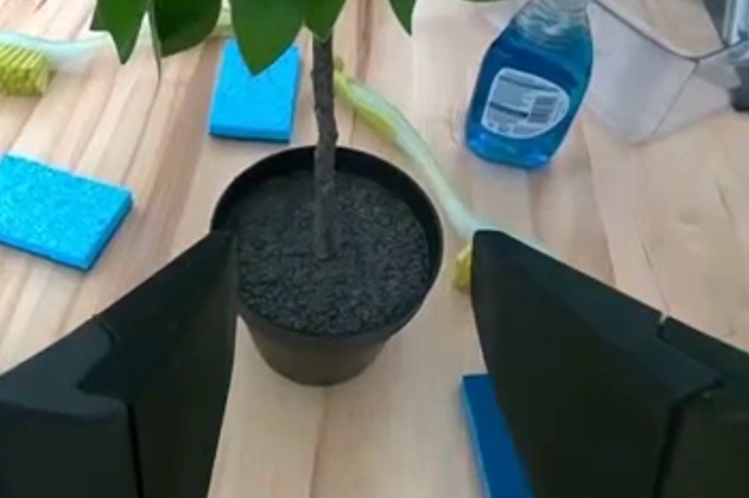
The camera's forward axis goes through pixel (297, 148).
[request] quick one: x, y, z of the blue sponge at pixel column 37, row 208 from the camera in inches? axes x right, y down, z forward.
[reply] (-6.9, 1.6, 18.5)
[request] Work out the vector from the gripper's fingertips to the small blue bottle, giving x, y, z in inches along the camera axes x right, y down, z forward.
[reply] (5.9, -2.9, 13.8)
